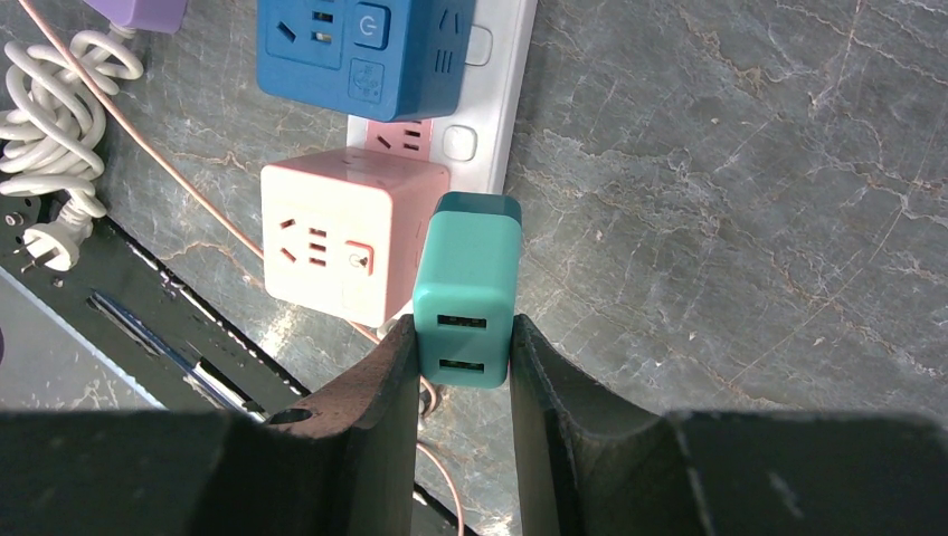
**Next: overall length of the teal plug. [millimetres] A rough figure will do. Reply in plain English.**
Probably 55 millimetres.

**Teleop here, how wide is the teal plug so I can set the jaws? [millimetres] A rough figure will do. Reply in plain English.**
25 millimetres

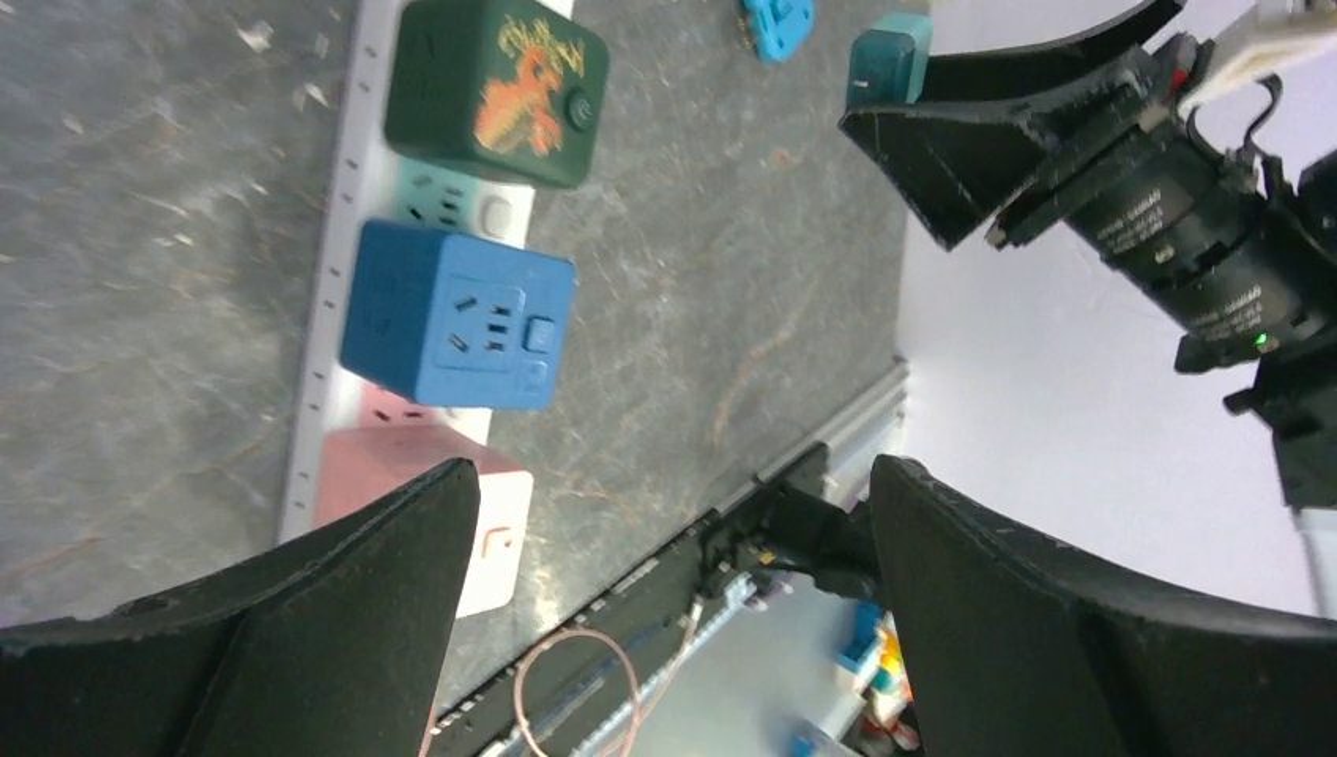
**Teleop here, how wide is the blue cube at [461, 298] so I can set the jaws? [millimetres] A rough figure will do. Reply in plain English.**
78 millimetres

